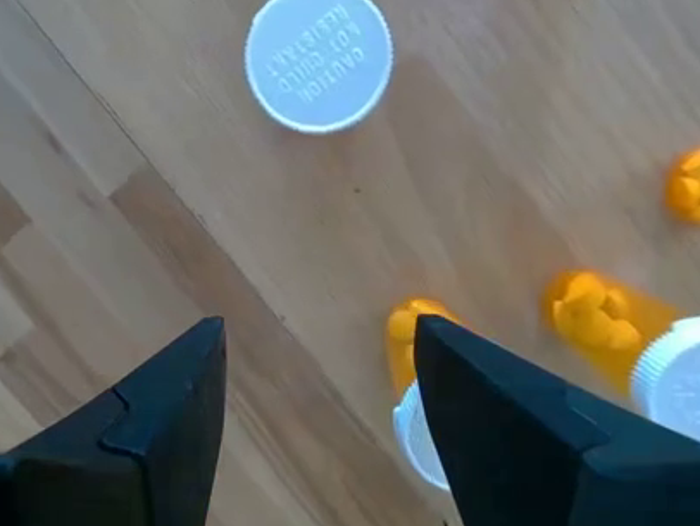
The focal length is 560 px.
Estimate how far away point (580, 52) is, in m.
0.152
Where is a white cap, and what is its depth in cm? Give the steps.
Pixel: (318, 40)
Edge pixels: (245, 57), (392, 57)
Apparent span = 392 - 245 = 147 px
Physical span ~ 2.6 cm
Distance = focal length * physical span / apparent span = 560 * 2.6 / 147 = 9.9 cm
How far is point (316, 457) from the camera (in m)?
0.346
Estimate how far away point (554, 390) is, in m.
0.074
